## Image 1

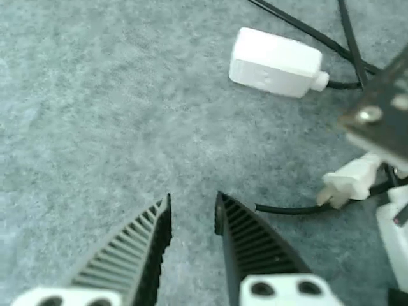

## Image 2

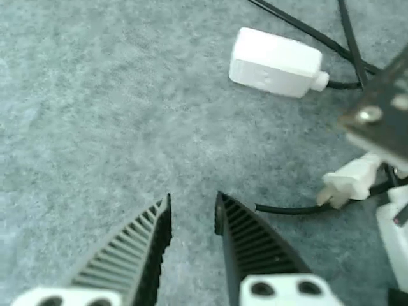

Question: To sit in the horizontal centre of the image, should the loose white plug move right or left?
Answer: left

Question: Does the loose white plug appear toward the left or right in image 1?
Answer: right

